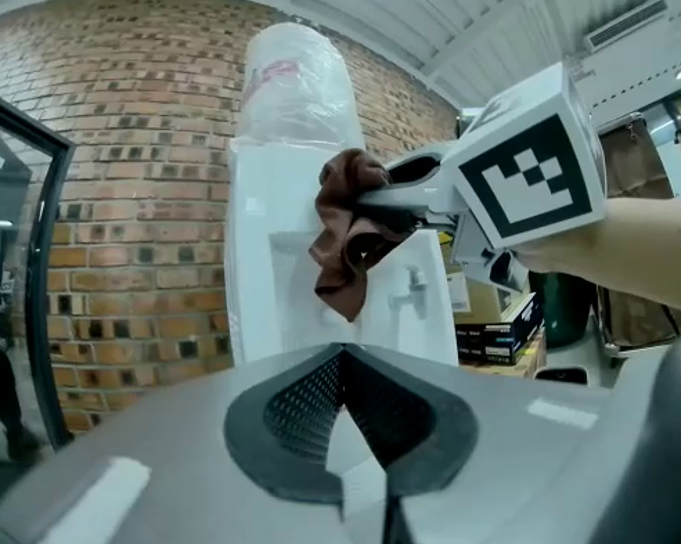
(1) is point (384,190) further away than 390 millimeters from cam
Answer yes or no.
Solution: No.
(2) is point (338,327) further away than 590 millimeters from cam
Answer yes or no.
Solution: No.
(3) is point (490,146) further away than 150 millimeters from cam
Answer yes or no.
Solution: No.
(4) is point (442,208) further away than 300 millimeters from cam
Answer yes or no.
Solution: No.
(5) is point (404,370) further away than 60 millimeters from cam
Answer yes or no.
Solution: Yes.
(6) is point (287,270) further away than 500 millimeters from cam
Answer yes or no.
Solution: No.
